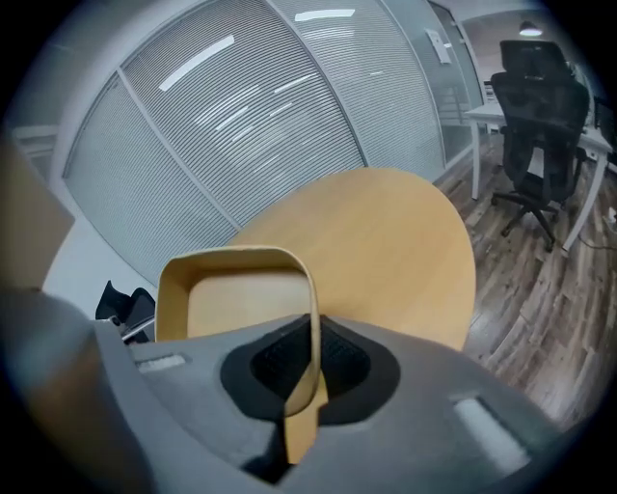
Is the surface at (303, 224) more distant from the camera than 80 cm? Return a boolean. False
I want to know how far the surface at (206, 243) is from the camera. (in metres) 1.021 m
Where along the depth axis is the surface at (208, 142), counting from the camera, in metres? 0.722 m
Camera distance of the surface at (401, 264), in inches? 8.6 in
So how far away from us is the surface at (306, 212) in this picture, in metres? 0.563 m
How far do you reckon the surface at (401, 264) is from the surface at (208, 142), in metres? 1.190 m
